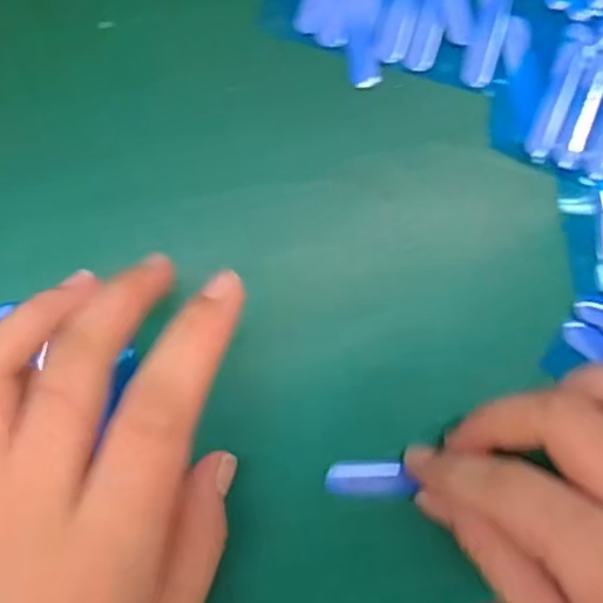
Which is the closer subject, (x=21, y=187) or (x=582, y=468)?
(x=582, y=468)

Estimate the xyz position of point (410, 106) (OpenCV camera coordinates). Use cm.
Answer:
(4.2, -7.7, 27.4)

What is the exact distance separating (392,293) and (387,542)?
8.9 cm

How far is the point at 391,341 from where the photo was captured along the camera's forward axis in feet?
0.862

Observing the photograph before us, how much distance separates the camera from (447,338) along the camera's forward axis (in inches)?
10.35

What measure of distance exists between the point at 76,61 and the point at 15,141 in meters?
0.040

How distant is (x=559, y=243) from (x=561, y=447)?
0.287 ft

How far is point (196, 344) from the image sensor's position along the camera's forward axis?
0.176m

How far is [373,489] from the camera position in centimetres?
25.1

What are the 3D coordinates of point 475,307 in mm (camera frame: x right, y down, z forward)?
(63, 1, 264)

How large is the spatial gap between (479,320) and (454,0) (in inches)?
5.06

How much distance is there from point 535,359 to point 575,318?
0.073 feet

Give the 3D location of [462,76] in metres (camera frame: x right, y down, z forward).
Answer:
(0.063, -0.089, 0.276)

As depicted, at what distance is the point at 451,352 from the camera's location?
0.862ft

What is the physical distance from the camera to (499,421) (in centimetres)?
23.3

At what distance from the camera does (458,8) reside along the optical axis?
10.98 inches

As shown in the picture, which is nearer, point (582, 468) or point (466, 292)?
point (582, 468)

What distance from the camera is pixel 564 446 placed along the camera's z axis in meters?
0.216

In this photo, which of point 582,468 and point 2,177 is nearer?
point 582,468

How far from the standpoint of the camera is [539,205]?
0.272 metres

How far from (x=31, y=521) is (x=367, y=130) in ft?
0.605
